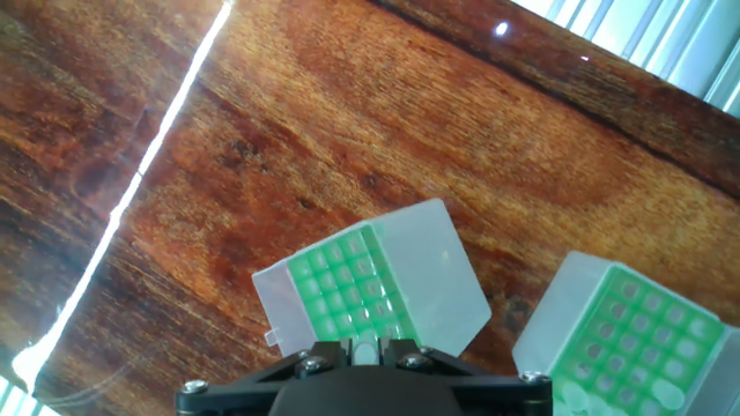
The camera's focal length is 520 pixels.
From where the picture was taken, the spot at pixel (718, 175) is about 0.49 meters away.
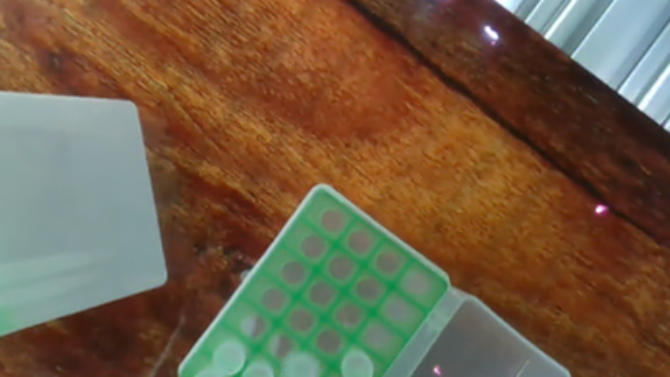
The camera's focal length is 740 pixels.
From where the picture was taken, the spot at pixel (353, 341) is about 0.38 meters away.
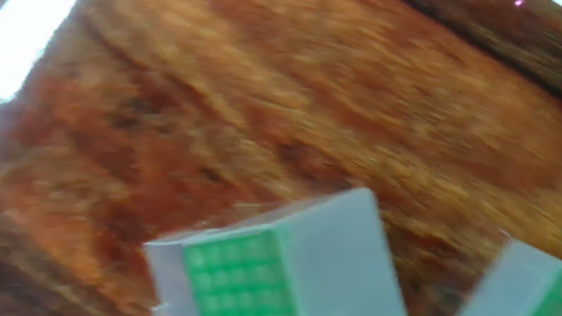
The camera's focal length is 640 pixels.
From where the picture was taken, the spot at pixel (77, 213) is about 0.55 meters away.
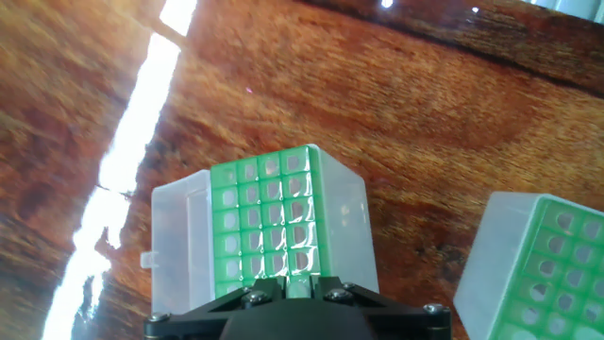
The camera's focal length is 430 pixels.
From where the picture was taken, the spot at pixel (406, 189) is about 0.43 meters away.
